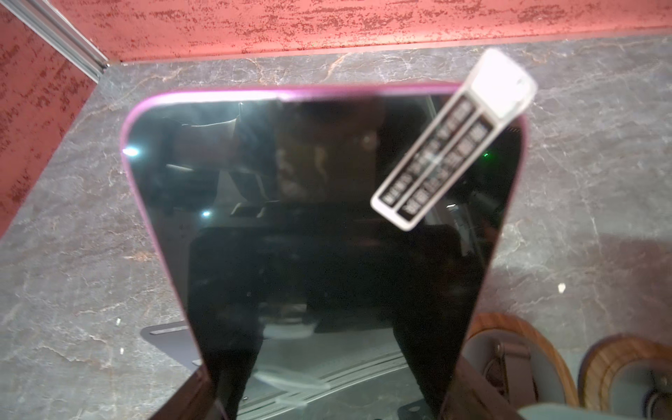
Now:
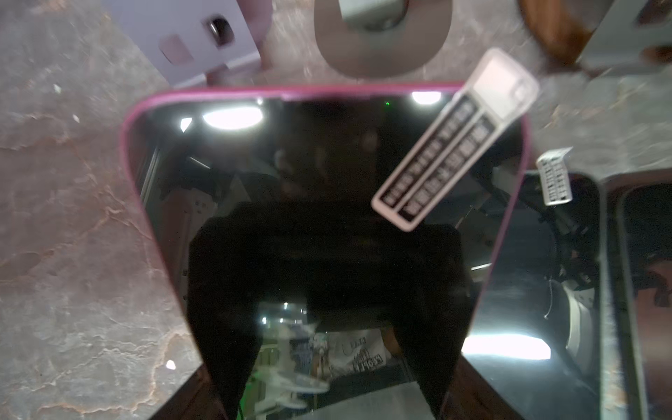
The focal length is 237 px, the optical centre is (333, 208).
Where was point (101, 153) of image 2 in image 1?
[128, 389]
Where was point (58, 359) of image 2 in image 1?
out of view
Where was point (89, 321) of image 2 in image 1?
out of view
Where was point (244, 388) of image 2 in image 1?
on the gripper
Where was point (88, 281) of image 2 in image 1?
out of view
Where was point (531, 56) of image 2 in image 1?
out of view
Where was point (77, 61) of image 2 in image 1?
[139, 304]
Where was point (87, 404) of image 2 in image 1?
out of view
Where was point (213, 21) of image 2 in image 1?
hidden
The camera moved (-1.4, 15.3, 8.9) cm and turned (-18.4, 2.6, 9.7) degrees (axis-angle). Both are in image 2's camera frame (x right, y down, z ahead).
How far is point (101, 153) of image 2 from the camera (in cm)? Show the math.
Match in image 1: (128, 389)
Lens distortion: small, but non-square pixels can throw off triangulation
Estimated depth ≈ 17.2 cm
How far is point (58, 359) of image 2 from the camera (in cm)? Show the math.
Match in image 1: out of view, so can't triangulate
Estimated depth ≈ 17.1 cm
